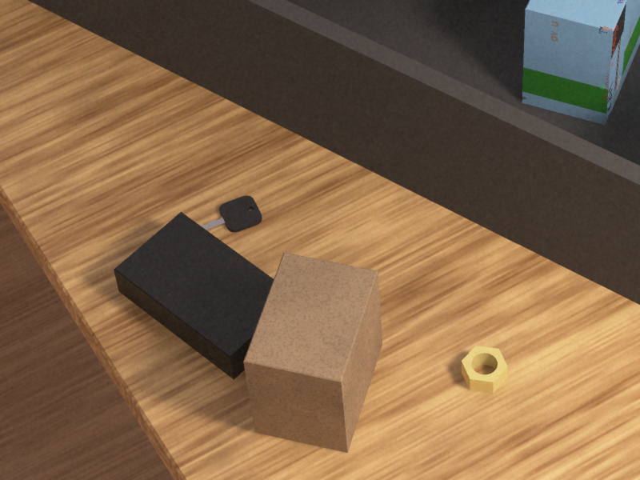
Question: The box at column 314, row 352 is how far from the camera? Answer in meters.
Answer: 1.20 metres or so.

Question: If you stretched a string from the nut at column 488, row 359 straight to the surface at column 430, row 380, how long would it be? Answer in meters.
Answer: That's roughly 0.04 metres.

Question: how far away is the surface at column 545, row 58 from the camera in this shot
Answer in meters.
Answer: Approximately 1.37 metres.

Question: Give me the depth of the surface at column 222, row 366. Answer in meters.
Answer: I'd say 1.29 metres.

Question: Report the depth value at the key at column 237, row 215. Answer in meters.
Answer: 1.37 metres from the camera.

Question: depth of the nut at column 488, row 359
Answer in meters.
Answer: About 1.28 metres.

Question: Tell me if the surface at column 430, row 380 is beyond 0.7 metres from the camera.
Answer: yes

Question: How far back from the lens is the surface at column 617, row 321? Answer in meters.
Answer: Depth: 1.30 metres.

